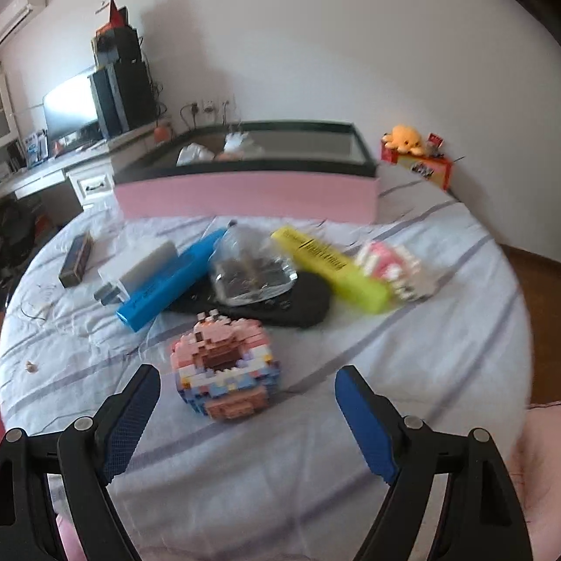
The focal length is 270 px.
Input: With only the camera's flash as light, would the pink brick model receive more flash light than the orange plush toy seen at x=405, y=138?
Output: yes
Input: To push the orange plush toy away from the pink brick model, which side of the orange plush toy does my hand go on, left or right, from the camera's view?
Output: left
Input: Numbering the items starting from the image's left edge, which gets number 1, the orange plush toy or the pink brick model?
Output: the pink brick model
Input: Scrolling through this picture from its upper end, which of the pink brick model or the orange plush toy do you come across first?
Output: the orange plush toy
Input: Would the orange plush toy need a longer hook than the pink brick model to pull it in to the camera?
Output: yes
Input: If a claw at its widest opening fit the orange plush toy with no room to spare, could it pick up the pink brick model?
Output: yes
